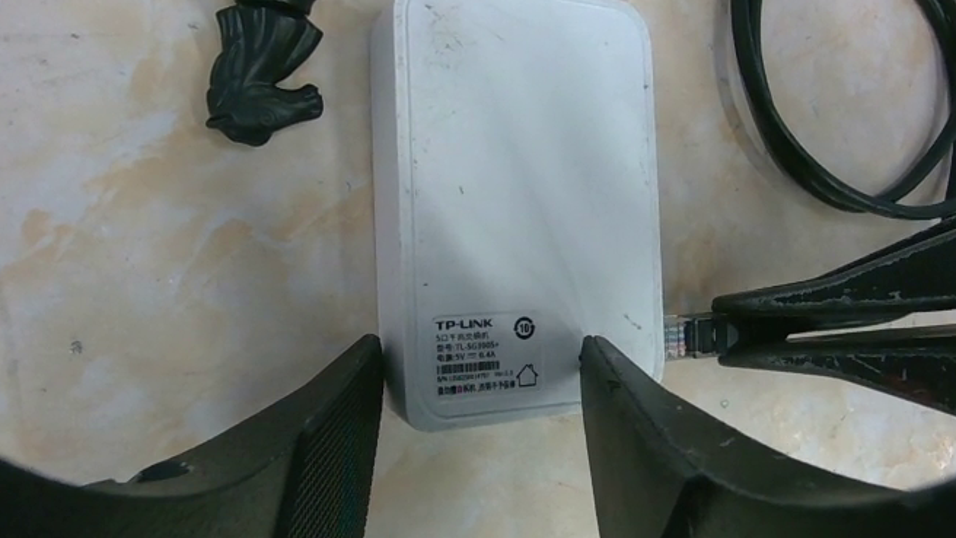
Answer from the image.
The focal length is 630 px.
<question>What is the separation between the fingertips and the white rectangular plastic switch located at (510, 60)? (Unit: centimeters) Spell it out.</question>
<answer>Seven centimetres.</answer>
